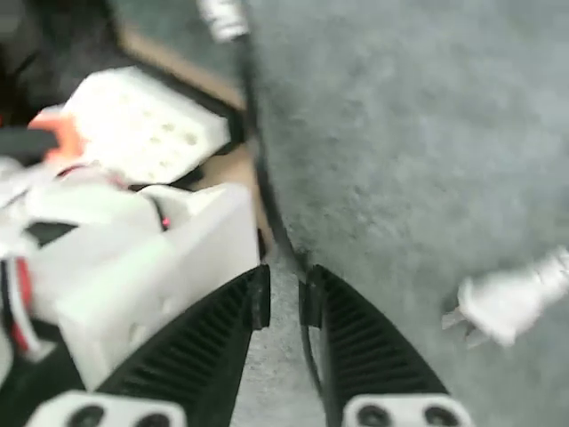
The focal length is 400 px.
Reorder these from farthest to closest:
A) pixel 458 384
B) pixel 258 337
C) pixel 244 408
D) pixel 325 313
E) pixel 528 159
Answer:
pixel 244 408
pixel 258 337
pixel 458 384
pixel 528 159
pixel 325 313

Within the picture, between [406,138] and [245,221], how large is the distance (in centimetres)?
6.5

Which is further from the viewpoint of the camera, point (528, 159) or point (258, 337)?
point (258, 337)

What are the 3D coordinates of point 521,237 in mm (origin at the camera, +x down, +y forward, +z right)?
(8, 142, 81)

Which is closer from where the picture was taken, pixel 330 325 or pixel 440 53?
pixel 330 325

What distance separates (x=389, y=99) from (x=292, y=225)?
0.218 ft

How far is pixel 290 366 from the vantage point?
0.213m

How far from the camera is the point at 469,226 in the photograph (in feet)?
0.482

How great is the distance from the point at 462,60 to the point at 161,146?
4.43 inches

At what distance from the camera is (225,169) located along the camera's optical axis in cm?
17.6

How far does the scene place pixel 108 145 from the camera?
16.6 cm

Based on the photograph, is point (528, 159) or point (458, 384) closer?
point (528, 159)

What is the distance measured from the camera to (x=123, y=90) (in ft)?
0.506

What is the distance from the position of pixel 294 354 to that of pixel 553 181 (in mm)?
141

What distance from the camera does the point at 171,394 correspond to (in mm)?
81

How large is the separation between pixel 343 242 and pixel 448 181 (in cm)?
4.9

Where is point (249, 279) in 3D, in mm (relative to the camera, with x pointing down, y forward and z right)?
(20, 122, -13)

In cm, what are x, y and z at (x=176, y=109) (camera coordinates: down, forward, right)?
(-4.0, 15.4, -4.5)

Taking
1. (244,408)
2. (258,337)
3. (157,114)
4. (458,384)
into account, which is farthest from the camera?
(244,408)

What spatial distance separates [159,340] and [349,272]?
3.87 inches

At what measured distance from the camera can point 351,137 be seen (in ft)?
0.484

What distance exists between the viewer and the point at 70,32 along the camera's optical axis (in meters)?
0.170

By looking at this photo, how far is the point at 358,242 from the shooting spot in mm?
166
